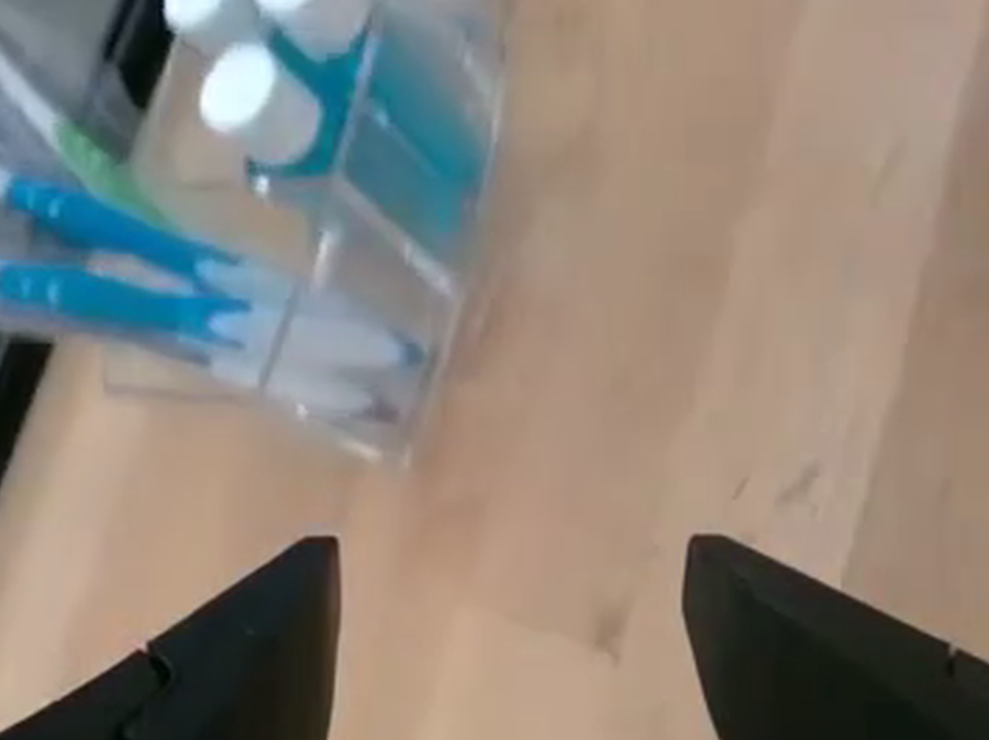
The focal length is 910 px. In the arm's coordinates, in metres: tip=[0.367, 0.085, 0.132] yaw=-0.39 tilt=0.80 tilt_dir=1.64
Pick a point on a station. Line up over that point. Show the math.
Station: pixel (266, 191)
Spot straight below the gripper: (695, 656)
Error right in the picture ≈ -0.087 m
Error up in the picture ≈ 0.117 m
Picture right, in the arm's axes = (cos(yaw), sin(yaw)) = (cos(-0.39), sin(-0.39)) = (0.925, -0.380)
Picture up, in the arm's axes = (-sin(yaw), cos(yaw)) = (0.380, 0.925)
Move = error right × picture right + error up × picture up = -0.087 × (0.925, -0.380) + 0.117 × (0.380, 0.925) = (-0.036, 0.141) m
Goal = tip + move = (0.367, 0.085) + (-0.036, 0.141) = (0.331, 0.226) m
Distance to move = √((-0.036)² + 0.141²) = 0.146 m
Lined up before moving (within 0.02 m)? 0.146 ≥ 0.02, so no
